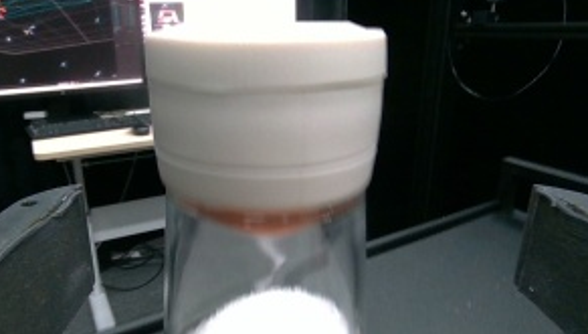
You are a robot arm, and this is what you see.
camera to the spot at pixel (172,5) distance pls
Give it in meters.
About 1.66 m.
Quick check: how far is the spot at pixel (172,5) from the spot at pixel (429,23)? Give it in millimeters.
It comes to 954 mm.
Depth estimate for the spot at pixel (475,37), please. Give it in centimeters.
125 cm.
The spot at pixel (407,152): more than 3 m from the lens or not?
no
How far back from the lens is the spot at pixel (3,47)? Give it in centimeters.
Around 148 cm.
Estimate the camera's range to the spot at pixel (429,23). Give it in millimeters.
1275 mm from the camera.
